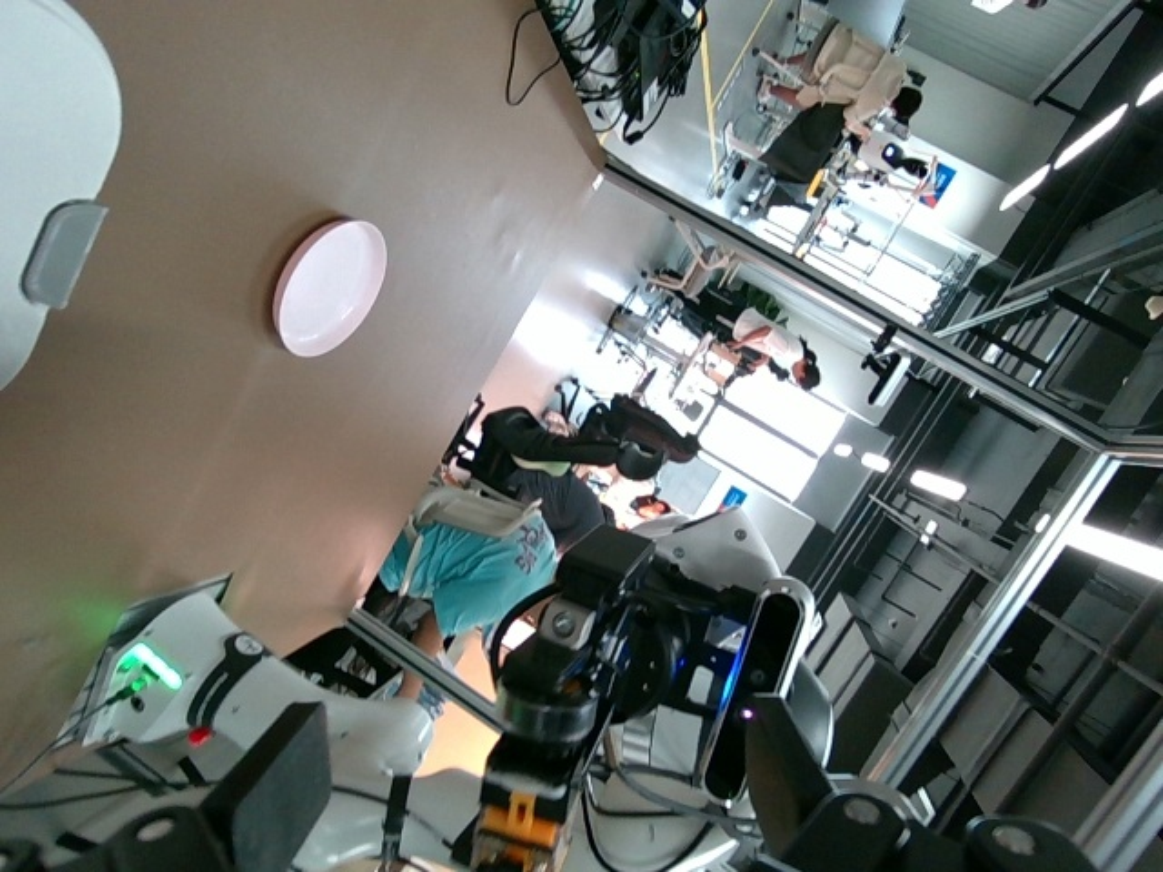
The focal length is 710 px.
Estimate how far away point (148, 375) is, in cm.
70.5
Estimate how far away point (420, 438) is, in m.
1.472
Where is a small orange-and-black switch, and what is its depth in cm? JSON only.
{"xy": [513, 811], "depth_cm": 32.1}
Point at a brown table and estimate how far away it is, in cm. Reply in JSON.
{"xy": [220, 273], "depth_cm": 71.8}
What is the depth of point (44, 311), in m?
0.400
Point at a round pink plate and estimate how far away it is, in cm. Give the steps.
Location: (329, 289)
Edge pixels: (289, 350), (365, 222)
Size in pixels = √((365 - 289)² + (350 - 222)²) = 149 px
Physical size ≈ 18.5 cm
Distance from the camera = focal length · physical size / size in pixels = 710 · 18.5 / 149 = 88.2 cm
